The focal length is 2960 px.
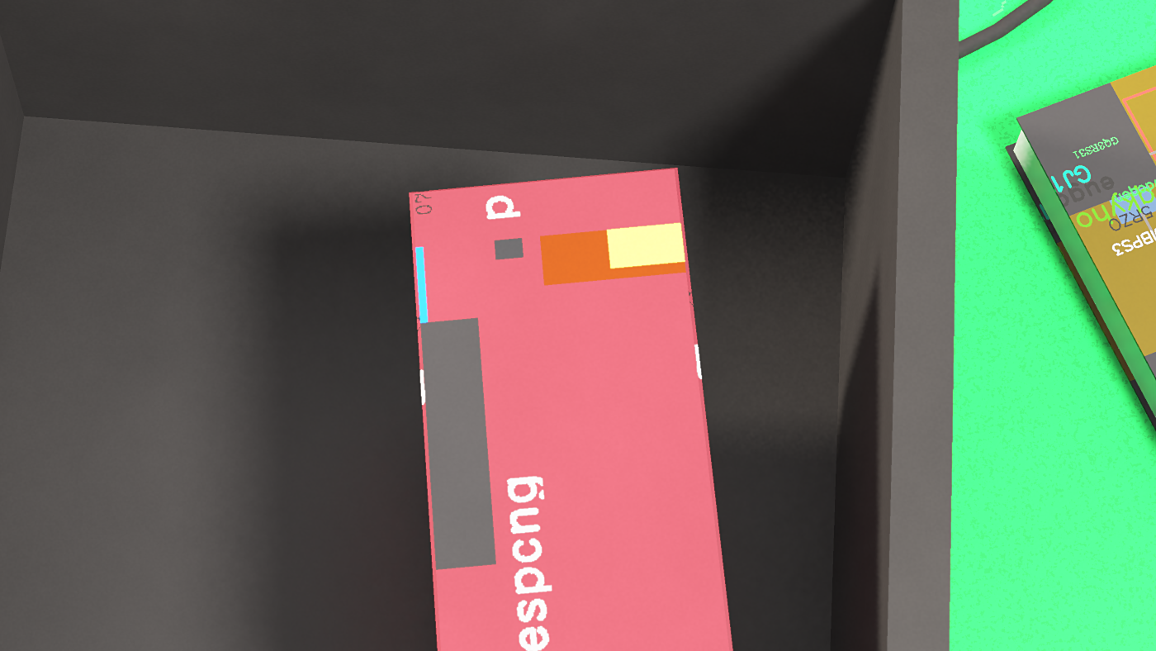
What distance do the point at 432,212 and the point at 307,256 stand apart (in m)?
0.119

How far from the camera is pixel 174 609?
0.779 metres

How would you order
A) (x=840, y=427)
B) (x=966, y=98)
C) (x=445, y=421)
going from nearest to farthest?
1. (x=445, y=421)
2. (x=840, y=427)
3. (x=966, y=98)

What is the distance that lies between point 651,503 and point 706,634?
0.034m

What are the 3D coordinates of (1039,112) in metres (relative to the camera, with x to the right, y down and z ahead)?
(0.129, -0.060, 0.828)

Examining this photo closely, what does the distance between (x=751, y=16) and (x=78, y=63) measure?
186mm

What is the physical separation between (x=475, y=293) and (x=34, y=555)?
0.533ft

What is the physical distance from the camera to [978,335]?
822 millimetres

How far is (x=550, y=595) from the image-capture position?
659 mm

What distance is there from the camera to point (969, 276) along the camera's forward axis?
0.829 m

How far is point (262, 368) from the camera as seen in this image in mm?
807

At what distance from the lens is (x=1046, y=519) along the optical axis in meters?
0.802

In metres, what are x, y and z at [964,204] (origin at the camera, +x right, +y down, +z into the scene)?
(0.109, -0.034, 0.838)

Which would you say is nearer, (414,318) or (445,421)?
(445,421)

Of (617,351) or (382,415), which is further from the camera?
(382,415)

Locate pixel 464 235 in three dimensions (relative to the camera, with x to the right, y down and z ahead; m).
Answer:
(-0.027, -0.021, 0.705)

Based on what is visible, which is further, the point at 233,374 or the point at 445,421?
the point at 233,374

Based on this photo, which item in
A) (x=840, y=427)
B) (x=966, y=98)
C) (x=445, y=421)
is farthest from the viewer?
(x=966, y=98)

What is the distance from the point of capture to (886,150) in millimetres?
736

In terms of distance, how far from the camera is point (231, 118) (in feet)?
2.711

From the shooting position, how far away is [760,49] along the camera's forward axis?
0.770 meters

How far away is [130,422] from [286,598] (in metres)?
0.066

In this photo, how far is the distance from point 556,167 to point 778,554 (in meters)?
0.129
